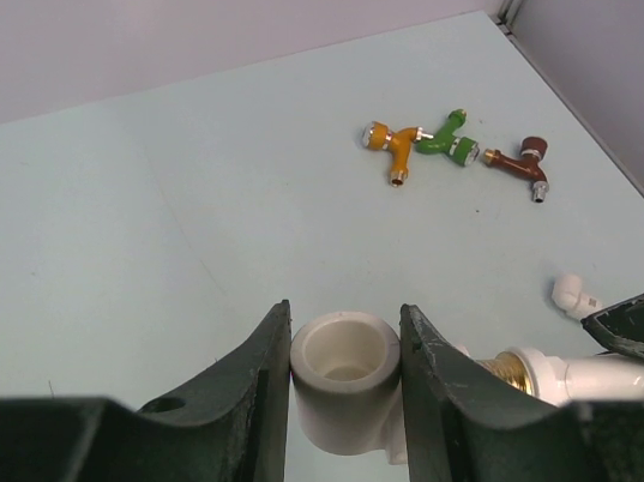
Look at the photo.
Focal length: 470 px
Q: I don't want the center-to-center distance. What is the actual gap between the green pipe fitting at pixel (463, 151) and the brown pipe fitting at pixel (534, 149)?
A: 0.010 m.
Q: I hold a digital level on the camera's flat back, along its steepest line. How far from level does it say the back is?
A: 28°.
